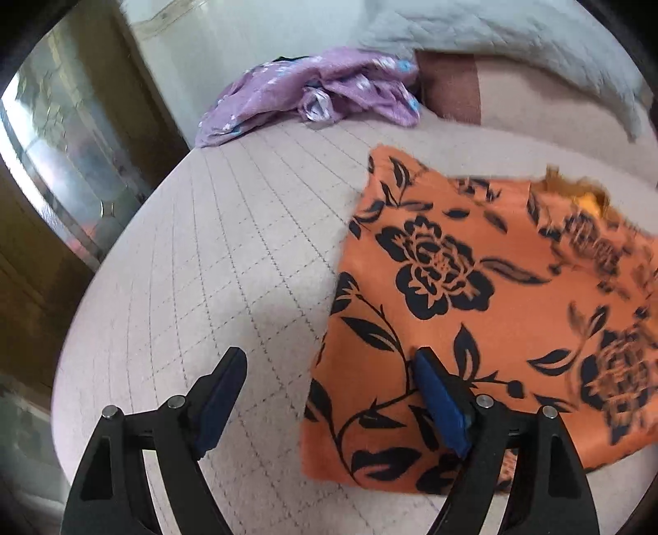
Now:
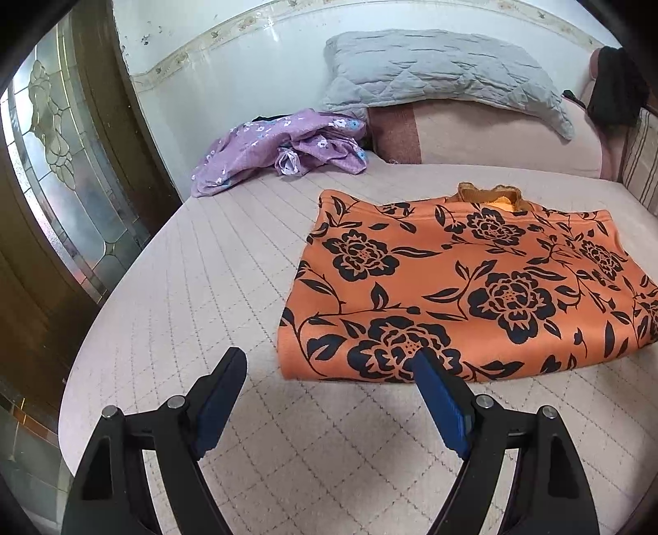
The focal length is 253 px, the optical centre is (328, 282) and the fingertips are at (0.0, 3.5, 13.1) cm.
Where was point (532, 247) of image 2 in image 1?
[631, 285]
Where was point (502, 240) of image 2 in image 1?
[603, 267]
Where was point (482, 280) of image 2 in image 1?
[596, 341]
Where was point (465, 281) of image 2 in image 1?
[579, 340]
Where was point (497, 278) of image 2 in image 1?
[611, 339]
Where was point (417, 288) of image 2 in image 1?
[520, 343]
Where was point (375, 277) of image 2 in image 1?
[460, 314]
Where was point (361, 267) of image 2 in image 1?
[438, 290]
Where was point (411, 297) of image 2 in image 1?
[512, 361]
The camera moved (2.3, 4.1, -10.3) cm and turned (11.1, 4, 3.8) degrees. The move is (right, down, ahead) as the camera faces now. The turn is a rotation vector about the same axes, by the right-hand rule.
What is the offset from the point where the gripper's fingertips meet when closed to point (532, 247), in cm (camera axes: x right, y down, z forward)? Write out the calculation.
In image 1: (631, 285)
Lens distortion: noticeable, but triangulation still works here
With the camera's turn undone = (631, 285) rotated by (-11.1, -4, -3.8) degrees = (596, 314)
Parallax in y = 314 - 247 = 67 px
Pixels from centre = 314 - 282 = 32 px
Depth = (focal length · move down - pixels from centre · move ahead) / parallax = (253 · 4.1 - 32 · (-10.3)) / 67 = (1037.3 - (-329.6)) / 67 = 1366.9 / 67 = 20.4 cm
Right of the camera ≈ 22.1 cm
Down from the camera ≈ -3.7 cm
From the fingertips = (right, down, depth) - fingertips = (22.1, -3.7, 20.4) - (0.0, 3.5, 13.1) = (22.1, -7.2, 7.3) cm
Between the fingers? no
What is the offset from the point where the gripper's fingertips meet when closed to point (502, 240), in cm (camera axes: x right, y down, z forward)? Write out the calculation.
In image 1: (603, 267)
Lens distortion: too large to triangulate
Depth by eye ≈ 22.7 cm
Right of the camera ≈ 19.2 cm
Down from the camera ≈ -4.5 cm
From the fingertips = (right, down, depth) - fingertips = (19.2, -4.5, 22.7) - (0.0, 3.5, 13.1) = (19.2, -8.0, 9.6) cm
Between the fingers? no
